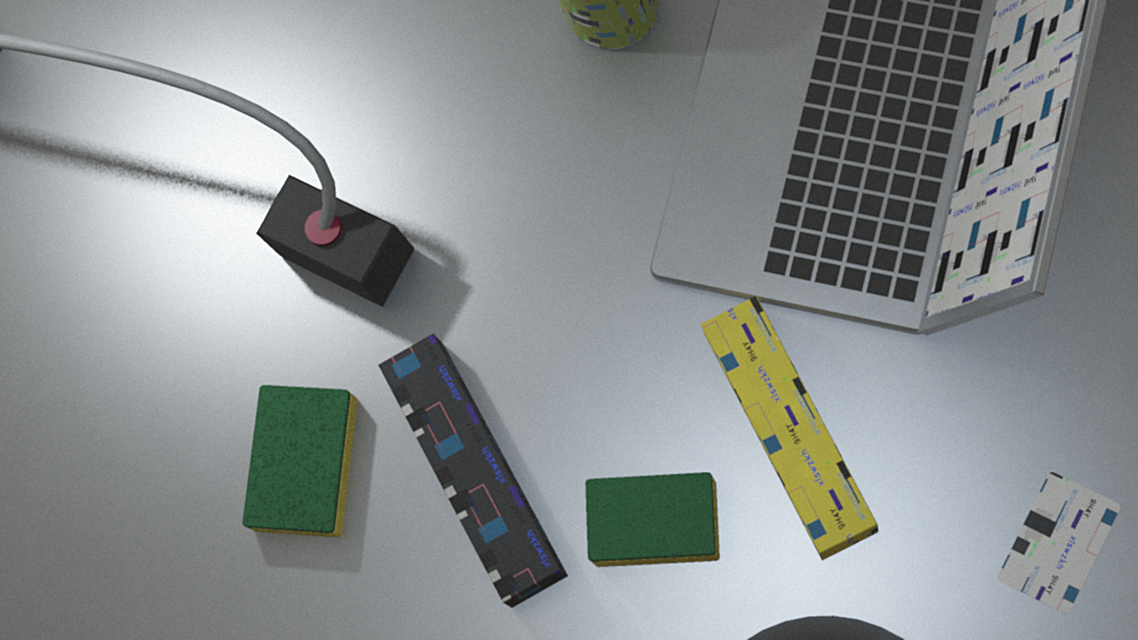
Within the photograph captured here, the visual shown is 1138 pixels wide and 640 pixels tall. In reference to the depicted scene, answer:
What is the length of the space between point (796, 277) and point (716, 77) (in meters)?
0.168

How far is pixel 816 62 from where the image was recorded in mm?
1558

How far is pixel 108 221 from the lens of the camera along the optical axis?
64.34 inches

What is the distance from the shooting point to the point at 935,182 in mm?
1521

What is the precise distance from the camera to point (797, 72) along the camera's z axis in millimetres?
1560

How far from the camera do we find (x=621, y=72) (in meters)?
1.595

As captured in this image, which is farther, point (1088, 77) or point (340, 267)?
point (340, 267)

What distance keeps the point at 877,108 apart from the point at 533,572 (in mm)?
423

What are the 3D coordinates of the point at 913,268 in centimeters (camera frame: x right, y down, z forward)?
(24.8, -3.7, 150.8)

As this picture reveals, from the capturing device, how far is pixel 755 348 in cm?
148.6

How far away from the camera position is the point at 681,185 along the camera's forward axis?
1.553 m

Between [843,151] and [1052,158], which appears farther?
[843,151]

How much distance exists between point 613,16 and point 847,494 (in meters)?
0.390

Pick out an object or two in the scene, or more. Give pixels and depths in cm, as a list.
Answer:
- laptop (879, 156): 153.3 cm
- sponge (652, 519): 147.0 cm

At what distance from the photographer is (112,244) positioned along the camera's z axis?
162.9 centimetres

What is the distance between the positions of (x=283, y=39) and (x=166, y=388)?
0.290 meters

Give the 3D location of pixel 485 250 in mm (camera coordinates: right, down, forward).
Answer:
(-63, -53, 1578)
